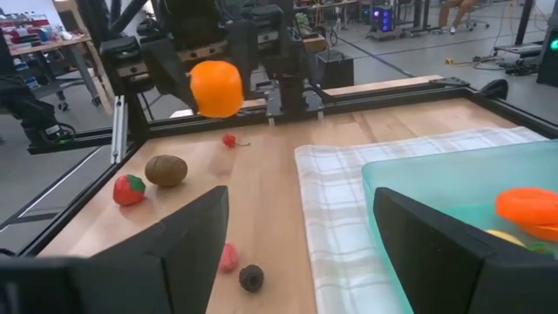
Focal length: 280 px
How wide is the orange near 215,82, for grasping purposes, in mm? No need to be exact.
~46 millimetres.
Tell which is farther away: the orange near 215,82 or the red strawberry near 128,191.
The red strawberry.
Give an estimate of the distance between the orange near 215,82 and the red strawberry near 128,191. In mm, please. No need to be exact.
~253 millimetres.
